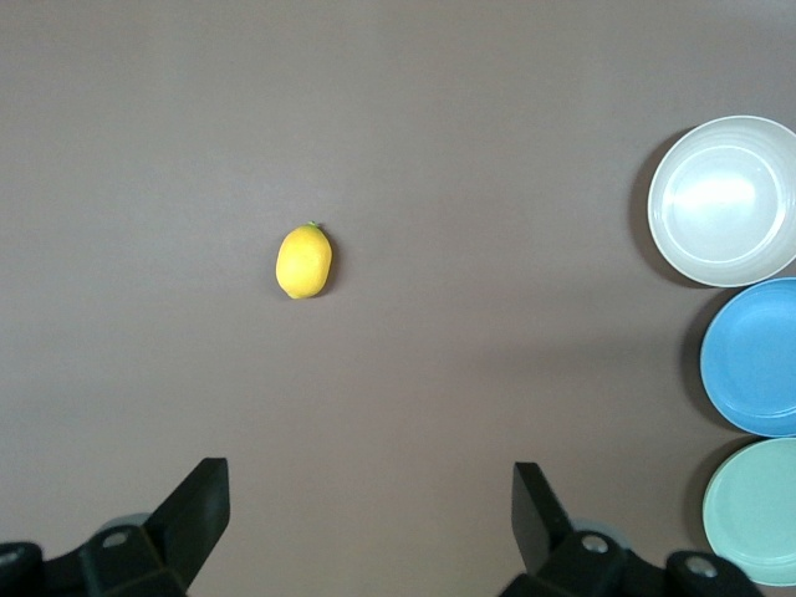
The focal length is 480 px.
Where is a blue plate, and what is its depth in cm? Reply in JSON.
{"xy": [751, 358], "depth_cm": 59.7}
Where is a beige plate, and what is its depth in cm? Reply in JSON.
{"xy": [725, 199], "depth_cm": 57.4}
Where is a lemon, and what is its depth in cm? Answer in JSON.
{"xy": [304, 261], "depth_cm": 55.7}
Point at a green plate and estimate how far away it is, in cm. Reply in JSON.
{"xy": [751, 510], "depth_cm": 61.8}
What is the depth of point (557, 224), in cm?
59.4
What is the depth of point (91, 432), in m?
0.649
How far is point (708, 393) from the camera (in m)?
0.591
